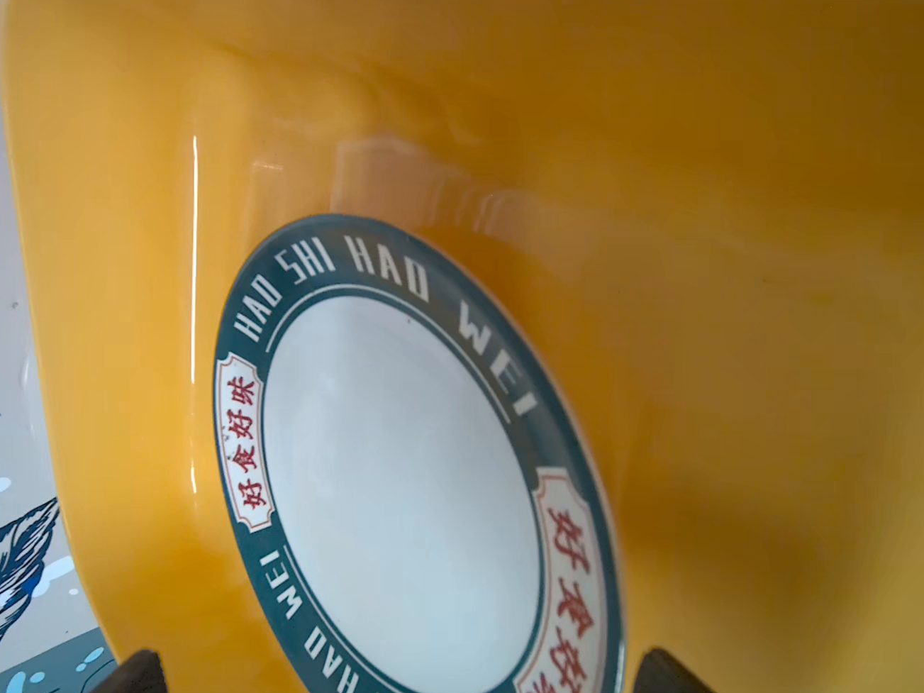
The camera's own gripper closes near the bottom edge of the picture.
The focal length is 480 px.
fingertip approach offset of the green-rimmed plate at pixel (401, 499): 6 cm
